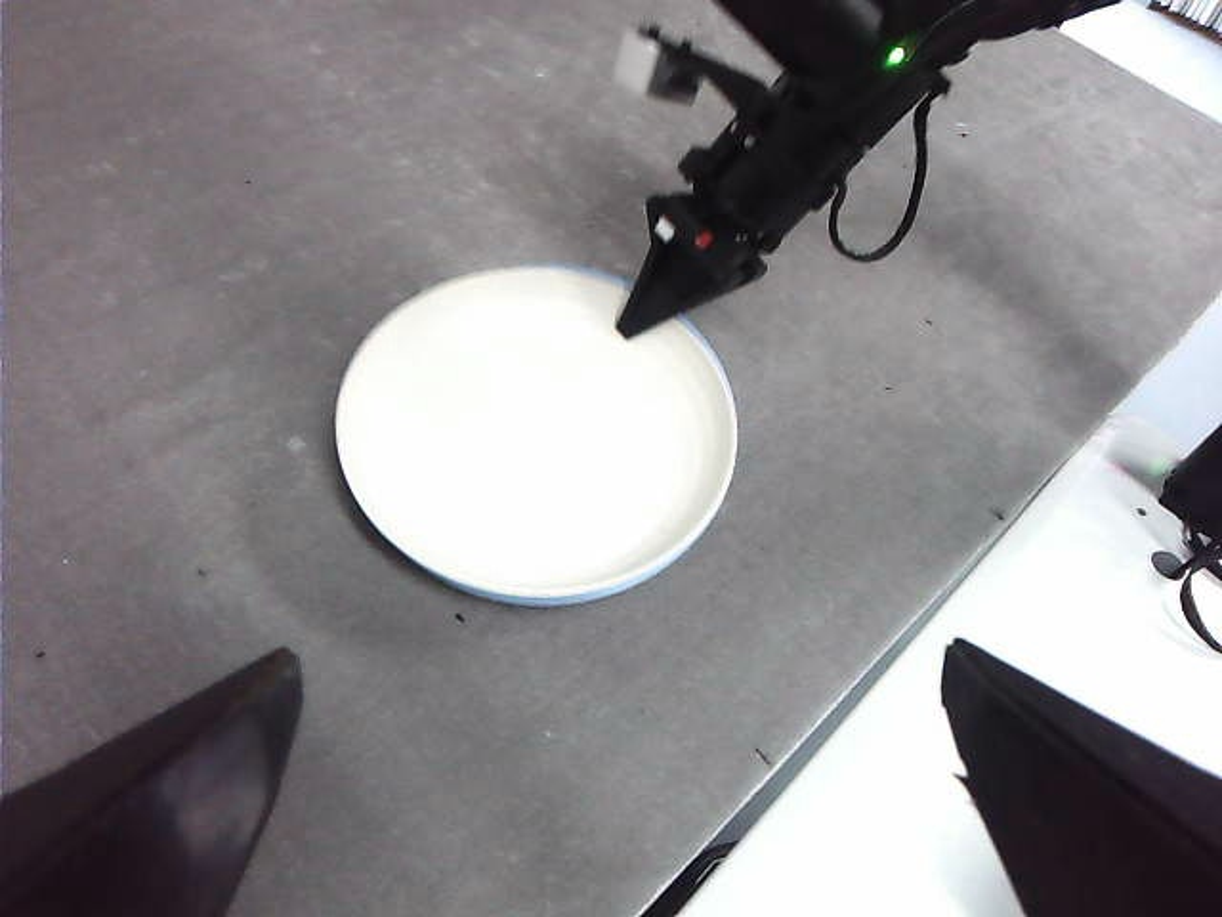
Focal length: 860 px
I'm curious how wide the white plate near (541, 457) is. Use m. About 0.219 m across.
